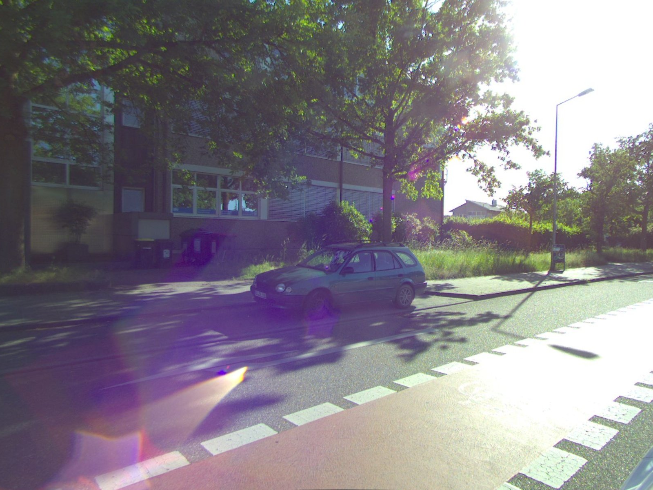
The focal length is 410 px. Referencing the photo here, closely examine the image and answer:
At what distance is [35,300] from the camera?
8.21 meters

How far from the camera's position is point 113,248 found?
57.5 ft

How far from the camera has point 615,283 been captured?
14.6 m

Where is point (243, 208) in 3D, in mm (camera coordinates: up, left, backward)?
(2000, 4746, -23563)

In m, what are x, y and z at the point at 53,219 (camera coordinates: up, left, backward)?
(0.96, 10.61, -16.28)

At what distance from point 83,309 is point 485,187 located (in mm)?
16799

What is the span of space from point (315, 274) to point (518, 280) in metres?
9.64

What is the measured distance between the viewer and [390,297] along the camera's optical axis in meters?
9.04

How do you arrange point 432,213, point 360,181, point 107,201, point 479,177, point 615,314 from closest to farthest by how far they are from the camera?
point 615,314, point 107,201, point 479,177, point 360,181, point 432,213

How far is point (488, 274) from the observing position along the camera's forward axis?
52.8 feet

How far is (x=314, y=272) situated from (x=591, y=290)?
959 centimetres

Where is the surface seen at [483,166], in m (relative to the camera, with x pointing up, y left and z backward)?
(3.44, -7.13, -18.06)

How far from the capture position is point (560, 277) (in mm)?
15615

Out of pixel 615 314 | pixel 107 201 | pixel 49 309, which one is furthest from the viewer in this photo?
pixel 107 201

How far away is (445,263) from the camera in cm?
1584

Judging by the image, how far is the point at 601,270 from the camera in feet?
63.1

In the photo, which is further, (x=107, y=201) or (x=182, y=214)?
(x=182, y=214)

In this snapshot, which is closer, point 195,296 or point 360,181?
point 195,296

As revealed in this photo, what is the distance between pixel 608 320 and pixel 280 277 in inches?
251

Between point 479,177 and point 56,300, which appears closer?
point 56,300

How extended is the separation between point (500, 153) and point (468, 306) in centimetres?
901

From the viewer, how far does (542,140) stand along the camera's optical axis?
16.3 metres

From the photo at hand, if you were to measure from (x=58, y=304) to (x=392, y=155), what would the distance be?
11.7 m
